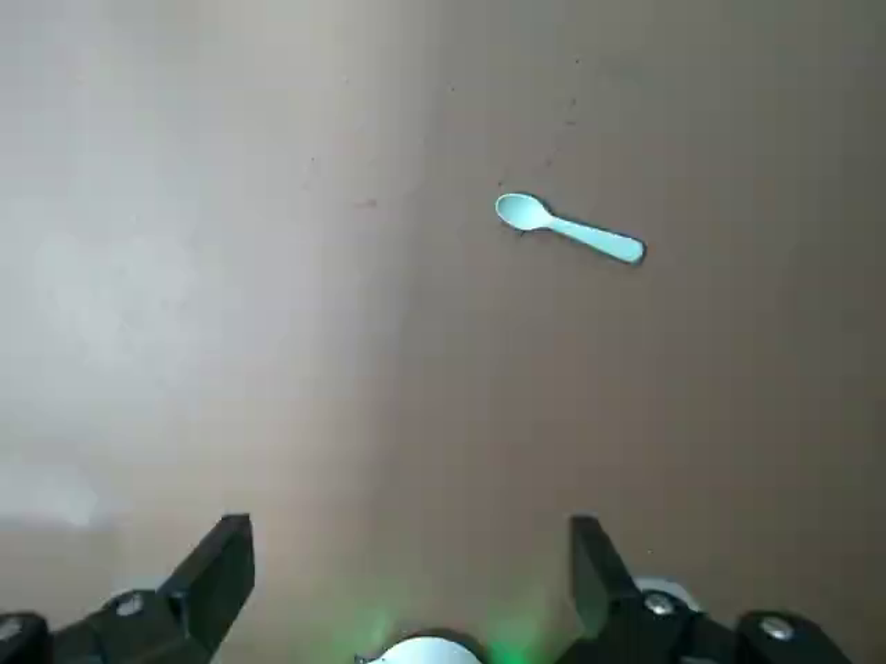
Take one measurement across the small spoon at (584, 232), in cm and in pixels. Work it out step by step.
True size ≈ 15.8 cm
Endpoints: (496, 203), (644, 252)
Size in the image = √((644 − 496)² + (252 − 203)²) = 156 px
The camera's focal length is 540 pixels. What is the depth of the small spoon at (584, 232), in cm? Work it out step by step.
Distance from the camera = focal length × true size ÷ size in the image = 540 × 15.8 ÷ 156 = 54.7 cm
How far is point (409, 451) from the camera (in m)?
0.605
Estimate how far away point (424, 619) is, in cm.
65.6
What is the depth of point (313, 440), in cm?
60.6
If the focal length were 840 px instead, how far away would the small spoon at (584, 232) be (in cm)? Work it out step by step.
Distance from the camera = focal length × true size ÷ size in the image = 840 × 15.8 ÷ 156 = 85.1 cm
